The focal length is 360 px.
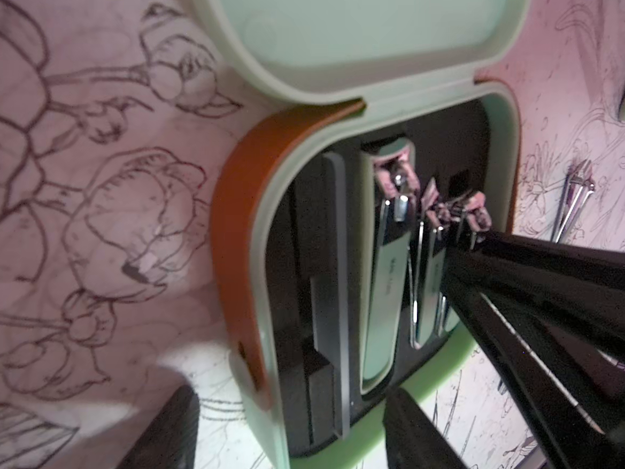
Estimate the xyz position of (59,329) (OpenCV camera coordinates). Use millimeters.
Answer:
(-51, 18, 71)

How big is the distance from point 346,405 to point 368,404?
17 millimetres

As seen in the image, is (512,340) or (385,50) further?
(512,340)

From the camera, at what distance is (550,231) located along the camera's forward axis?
0.238 meters

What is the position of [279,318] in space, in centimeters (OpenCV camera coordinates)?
(-0.8, 1.9, 8.9)

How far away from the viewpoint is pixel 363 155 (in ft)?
0.279

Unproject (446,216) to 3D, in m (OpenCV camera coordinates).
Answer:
(0.042, -0.006, 0.117)

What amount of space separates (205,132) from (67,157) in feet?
0.087

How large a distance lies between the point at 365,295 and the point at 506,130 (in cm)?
7.1

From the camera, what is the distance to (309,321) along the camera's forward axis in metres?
0.098

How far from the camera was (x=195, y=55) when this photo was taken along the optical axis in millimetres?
69

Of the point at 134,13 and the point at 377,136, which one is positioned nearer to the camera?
the point at 134,13

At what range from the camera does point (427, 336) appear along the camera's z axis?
138 millimetres

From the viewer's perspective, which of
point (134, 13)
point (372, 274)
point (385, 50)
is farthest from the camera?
point (372, 274)

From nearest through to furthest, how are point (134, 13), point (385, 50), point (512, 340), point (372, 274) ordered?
point (134, 13) < point (385, 50) < point (372, 274) < point (512, 340)

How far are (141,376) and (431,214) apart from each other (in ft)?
0.295

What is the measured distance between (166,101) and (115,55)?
1.1cm

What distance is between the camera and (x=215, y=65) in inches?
2.83

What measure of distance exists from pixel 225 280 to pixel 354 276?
3.4cm

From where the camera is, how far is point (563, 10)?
0.158m

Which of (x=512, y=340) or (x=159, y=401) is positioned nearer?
(x=159, y=401)

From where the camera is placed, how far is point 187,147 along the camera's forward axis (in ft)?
0.246

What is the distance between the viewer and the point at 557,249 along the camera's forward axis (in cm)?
11.9
